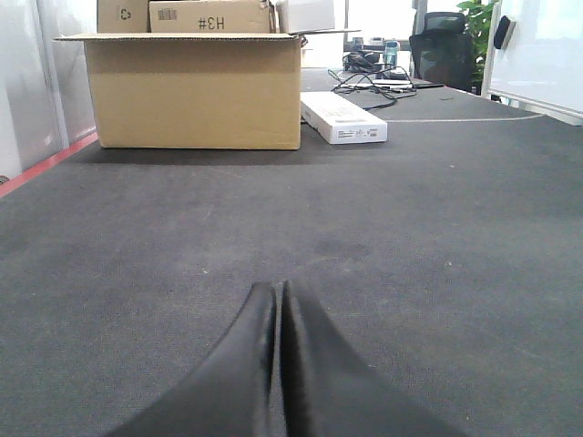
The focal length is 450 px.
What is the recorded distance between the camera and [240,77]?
0.947 m

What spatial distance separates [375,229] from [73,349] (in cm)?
38.3

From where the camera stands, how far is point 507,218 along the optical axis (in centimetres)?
64.0

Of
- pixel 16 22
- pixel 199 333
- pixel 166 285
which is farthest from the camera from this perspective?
pixel 16 22

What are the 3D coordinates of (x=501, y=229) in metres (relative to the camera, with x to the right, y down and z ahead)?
(0.290, 0.042, 0.605)

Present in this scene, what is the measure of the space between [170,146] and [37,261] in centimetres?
52.7

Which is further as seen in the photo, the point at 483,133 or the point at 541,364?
the point at 483,133

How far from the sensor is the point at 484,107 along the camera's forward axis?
1.512m

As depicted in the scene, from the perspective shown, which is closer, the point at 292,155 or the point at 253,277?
the point at 253,277

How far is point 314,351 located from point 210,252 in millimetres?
475

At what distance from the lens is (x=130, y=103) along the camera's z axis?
3.209 ft

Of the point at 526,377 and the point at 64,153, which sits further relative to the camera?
the point at 64,153

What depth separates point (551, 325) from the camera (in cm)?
41.0

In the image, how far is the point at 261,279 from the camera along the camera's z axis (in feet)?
1.589

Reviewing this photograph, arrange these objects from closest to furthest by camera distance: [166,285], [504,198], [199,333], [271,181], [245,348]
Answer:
[245,348], [199,333], [166,285], [504,198], [271,181]

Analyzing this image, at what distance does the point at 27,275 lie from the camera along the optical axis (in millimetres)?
499

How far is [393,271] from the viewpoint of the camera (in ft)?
1.640

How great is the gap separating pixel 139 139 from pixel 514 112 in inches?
44.37

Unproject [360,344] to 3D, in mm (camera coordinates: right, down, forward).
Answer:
(66, 125, 386)

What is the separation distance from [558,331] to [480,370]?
3.90 inches

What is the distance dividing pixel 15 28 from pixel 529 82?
148.0cm

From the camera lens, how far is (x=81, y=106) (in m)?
1.177

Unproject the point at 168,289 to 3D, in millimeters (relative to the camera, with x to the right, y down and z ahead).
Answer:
(-119, 94, 470)
